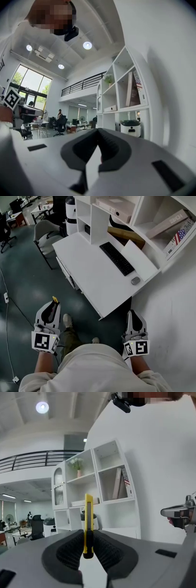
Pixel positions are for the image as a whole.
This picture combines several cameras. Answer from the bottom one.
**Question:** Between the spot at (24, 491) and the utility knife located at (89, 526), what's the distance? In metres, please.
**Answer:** 4.74 m

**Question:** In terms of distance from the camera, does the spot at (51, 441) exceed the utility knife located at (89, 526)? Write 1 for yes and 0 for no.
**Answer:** 1

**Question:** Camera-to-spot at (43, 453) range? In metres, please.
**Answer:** 2.38 m

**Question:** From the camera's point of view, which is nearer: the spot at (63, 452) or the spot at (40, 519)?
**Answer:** The spot at (40, 519)

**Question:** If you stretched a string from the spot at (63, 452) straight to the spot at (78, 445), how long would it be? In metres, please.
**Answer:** 0.94 m

